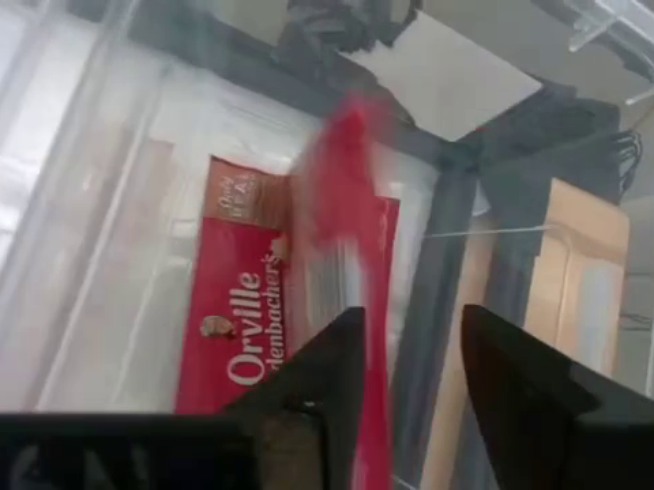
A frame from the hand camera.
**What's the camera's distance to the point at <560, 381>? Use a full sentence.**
Measured from the camera, the point at <560, 381> is 6.3cm away.

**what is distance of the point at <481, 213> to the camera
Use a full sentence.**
Looking through the camera, the point at <481, 213> is about 27.7cm away.

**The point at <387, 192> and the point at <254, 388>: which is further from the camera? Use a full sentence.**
Seen from the camera, of the point at <387, 192> and the point at <254, 388> the further one is the point at <387, 192>.

